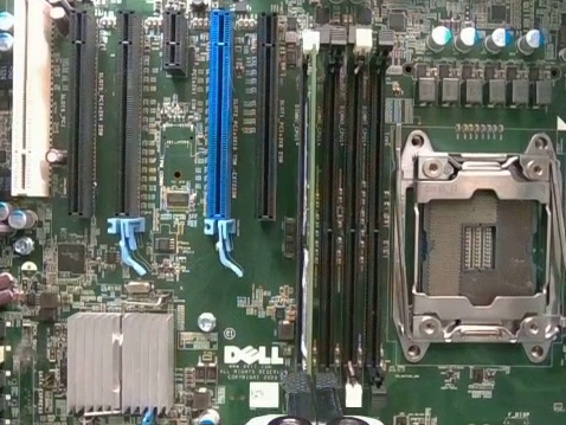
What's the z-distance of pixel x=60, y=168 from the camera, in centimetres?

Around 20.9 centimetres.

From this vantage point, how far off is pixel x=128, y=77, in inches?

Roughly 7.9 inches.

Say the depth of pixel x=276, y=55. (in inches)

Roughly 8.0 inches from the viewpoint.

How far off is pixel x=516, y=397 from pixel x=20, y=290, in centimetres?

I'd say 22.9 centimetres.

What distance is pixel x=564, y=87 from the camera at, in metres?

Its depth is about 0.208 metres.

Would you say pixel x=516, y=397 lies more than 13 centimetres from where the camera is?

Yes

